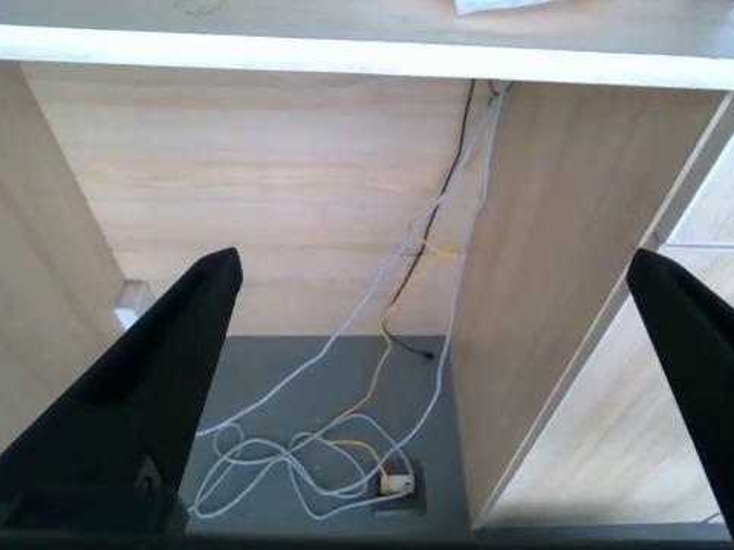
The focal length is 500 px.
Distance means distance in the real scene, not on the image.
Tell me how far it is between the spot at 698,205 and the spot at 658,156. My estimate is 5.0cm.
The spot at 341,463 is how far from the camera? The depth is 107.1cm.
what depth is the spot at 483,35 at Approximately 29.5cm.
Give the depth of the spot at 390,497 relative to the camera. Somewhere near 103.2cm.
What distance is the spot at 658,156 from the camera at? Estimated at 39.0cm.
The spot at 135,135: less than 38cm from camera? No.
